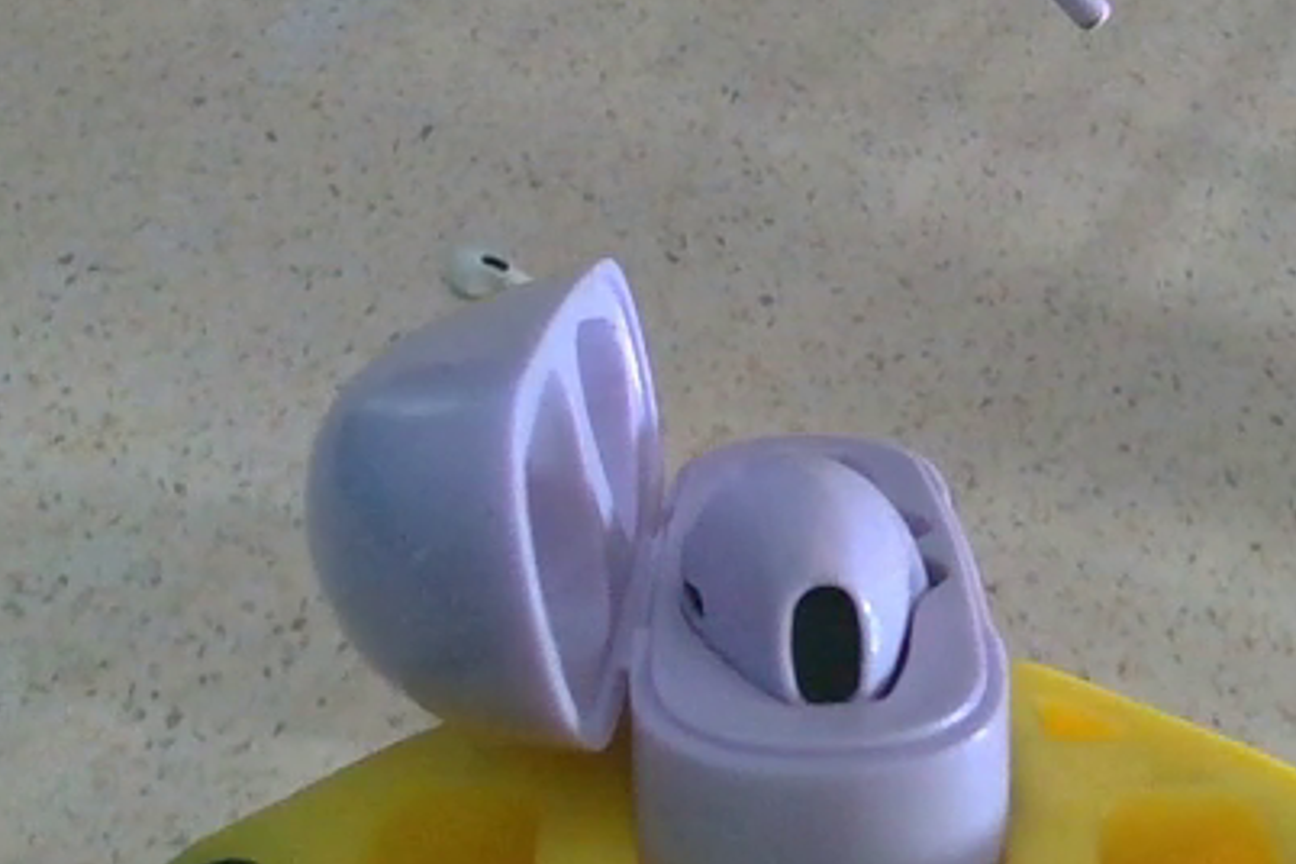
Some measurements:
To bring the seated earbud near (801,569) horizontally closer to the lid, is moving it leftward in the image the wrong way?
No
In the camera image, which one lacks the other on its right side: the seated earbud near (801,569) or the lid?
The seated earbud
